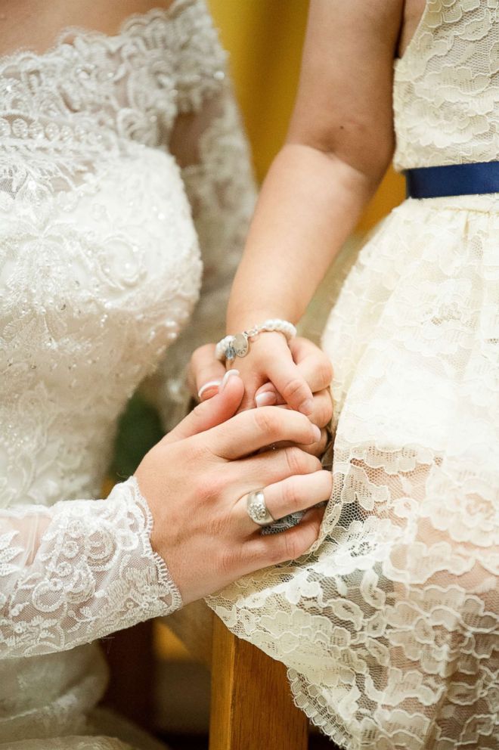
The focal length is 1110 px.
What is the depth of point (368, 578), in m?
0.58
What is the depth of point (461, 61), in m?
0.67
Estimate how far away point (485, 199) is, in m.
0.67
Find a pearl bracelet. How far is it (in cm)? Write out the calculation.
Location: (244, 337)
Edges: (215, 353), (292, 323)
Apparent size = sqrt((292 - 215)^2 + (353 - 323)^2) = 83 px
Actual size: about 5.2 cm
Depth = focal length * actual size / apparent size = 1110 * 5.2 / 83 = 69.5 cm
